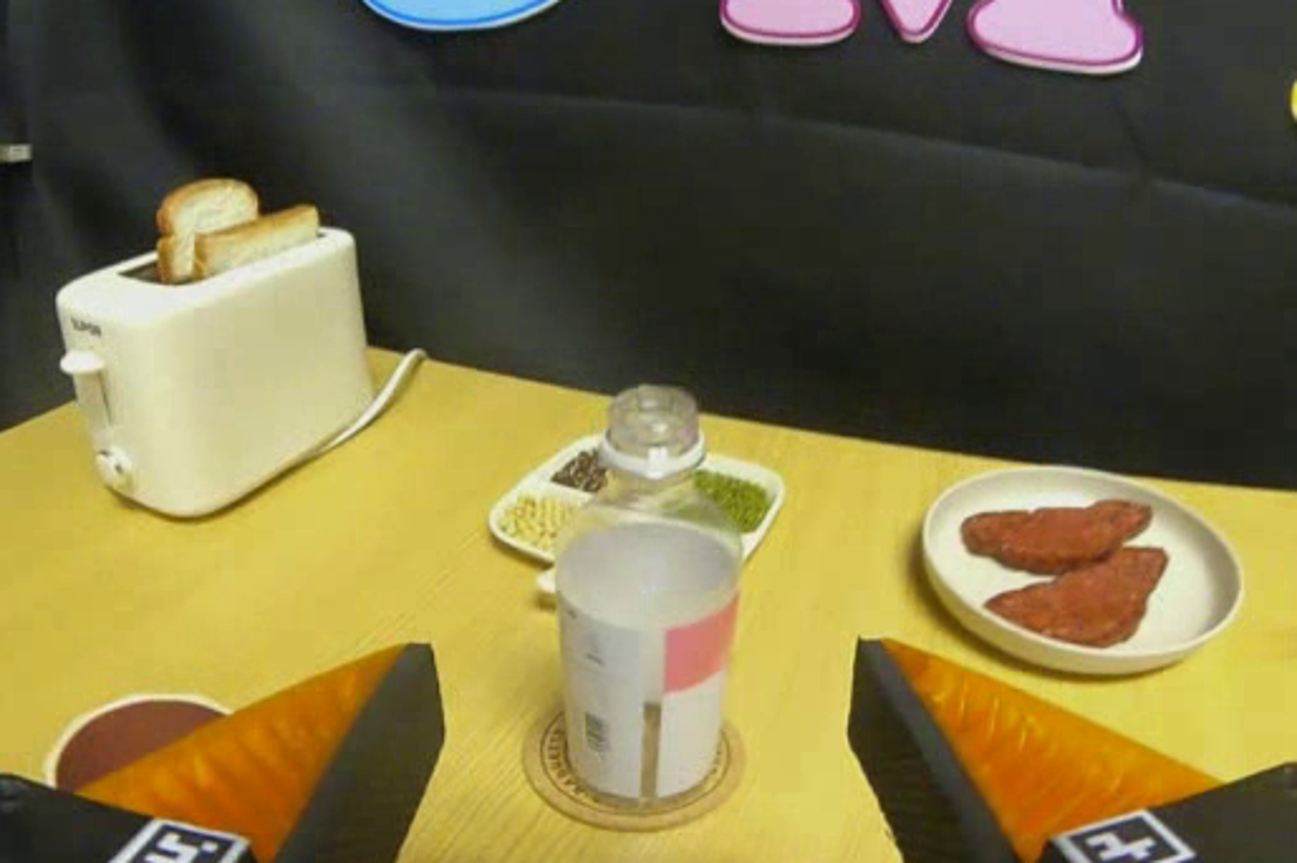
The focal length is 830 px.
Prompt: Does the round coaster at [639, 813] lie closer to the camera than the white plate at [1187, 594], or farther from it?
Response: Closer.

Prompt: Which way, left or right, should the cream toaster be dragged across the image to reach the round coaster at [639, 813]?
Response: Right.

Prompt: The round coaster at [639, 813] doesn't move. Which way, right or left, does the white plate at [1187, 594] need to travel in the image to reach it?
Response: Left.

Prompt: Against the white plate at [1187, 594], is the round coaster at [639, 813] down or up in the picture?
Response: Down.

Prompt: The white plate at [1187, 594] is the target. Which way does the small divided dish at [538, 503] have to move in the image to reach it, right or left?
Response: Right.

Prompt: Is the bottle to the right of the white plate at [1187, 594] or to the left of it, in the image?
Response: Left.

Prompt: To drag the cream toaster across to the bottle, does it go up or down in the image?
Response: Down.

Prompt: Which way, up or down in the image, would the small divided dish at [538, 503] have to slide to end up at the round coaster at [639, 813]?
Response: Down.

